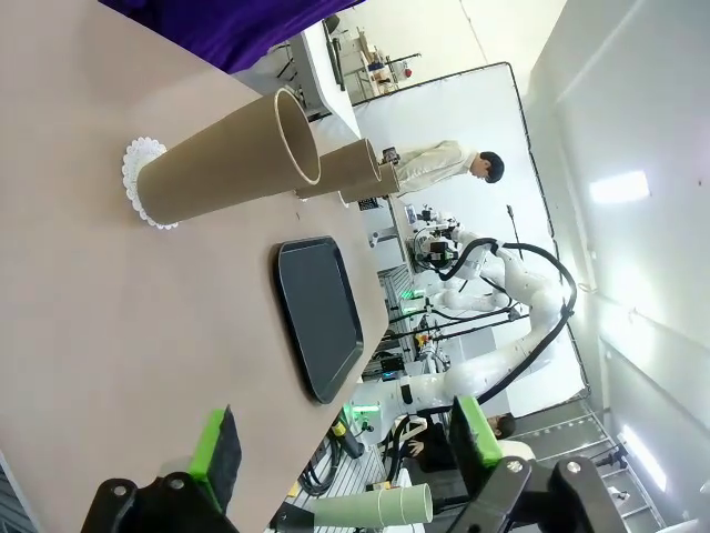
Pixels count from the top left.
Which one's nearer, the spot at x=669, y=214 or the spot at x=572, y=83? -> The spot at x=669, y=214
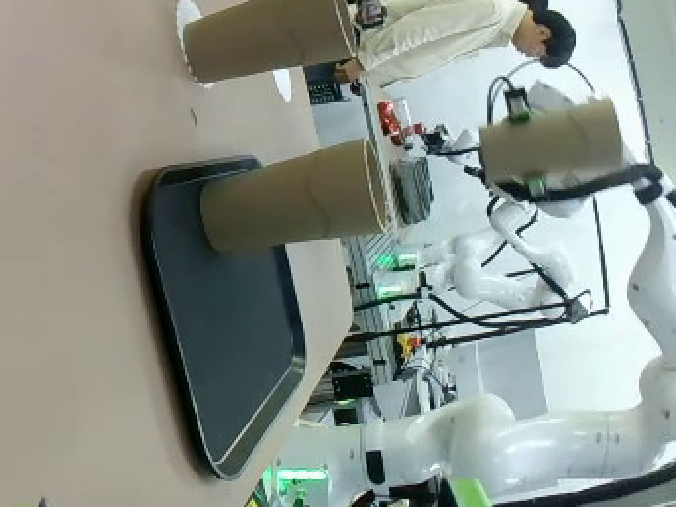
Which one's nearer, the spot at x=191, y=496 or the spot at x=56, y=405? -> The spot at x=56, y=405
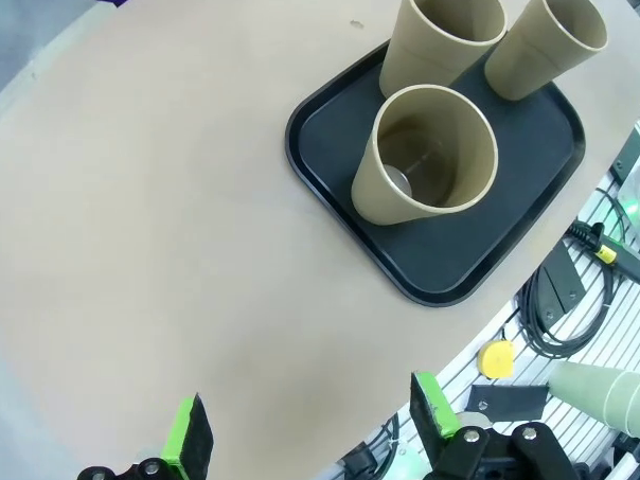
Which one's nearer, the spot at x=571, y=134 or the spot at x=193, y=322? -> The spot at x=193, y=322
